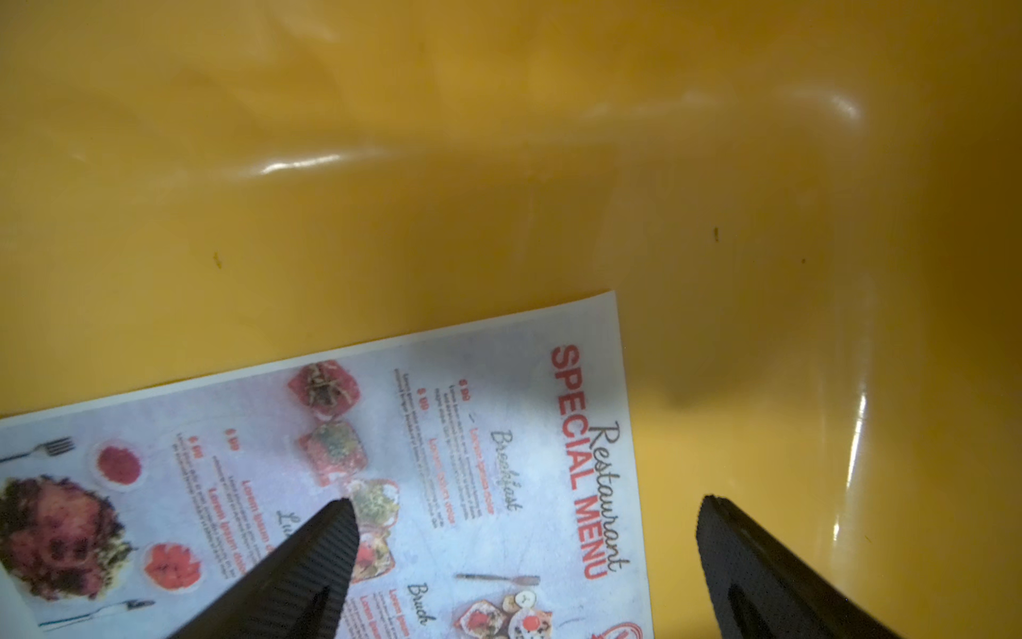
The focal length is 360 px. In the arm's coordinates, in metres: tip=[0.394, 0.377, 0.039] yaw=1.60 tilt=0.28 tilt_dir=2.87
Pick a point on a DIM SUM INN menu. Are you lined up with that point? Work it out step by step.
DIM SUM INN menu: at (466, 429)
Where the gripper would land: (514, 463)
Offset right in the image ~ -0.015 m
Offset up in the image ~ 0.012 m
Image right, in the arm's axes = (cos(yaw), sin(yaw)) = (cos(1.60), sin(1.60)) = (-0.029, 1.000)
Image up, in the arm's axes = (-sin(yaw), cos(yaw)) = (-1.000, -0.029)
Move = offset right * image right + offset up * image up = -0.015 * (-0.029, 1.000) + 0.012 * (-1.000, -0.029) = (-0.012, -0.015) m
New position = tip + move = (0.394, 0.377) + (-0.012, -0.015) = (0.382, 0.362) m
Length of the move = sqrt((-0.012)**2 + (-0.015)**2) = 0.019 m
Lined up (within 0.02 m)? 0.019 < 0.02, so yes
